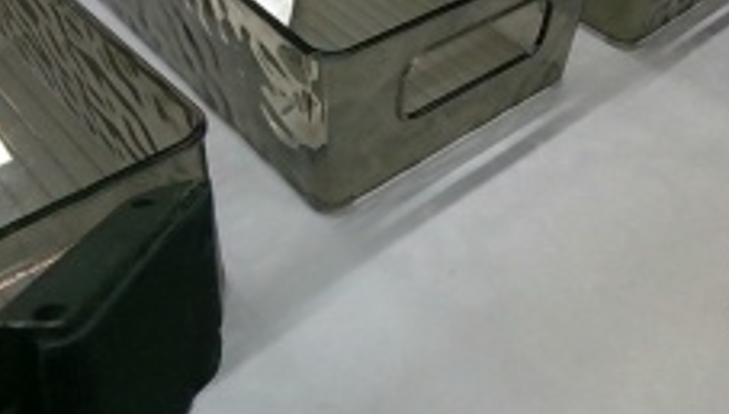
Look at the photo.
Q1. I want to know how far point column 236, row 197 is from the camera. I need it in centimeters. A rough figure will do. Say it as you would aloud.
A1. twenty-eight centimetres

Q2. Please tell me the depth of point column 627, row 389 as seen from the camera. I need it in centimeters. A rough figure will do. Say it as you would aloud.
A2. twenty-three centimetres

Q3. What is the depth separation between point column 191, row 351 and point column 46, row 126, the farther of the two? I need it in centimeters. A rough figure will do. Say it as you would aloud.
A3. twenty-one centimetres

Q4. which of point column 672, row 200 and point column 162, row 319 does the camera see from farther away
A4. point column 672, row 200

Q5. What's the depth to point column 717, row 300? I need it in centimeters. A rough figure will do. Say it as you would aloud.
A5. twenty-five centimetres

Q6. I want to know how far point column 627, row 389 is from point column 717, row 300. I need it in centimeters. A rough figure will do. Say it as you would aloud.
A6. six centimetres

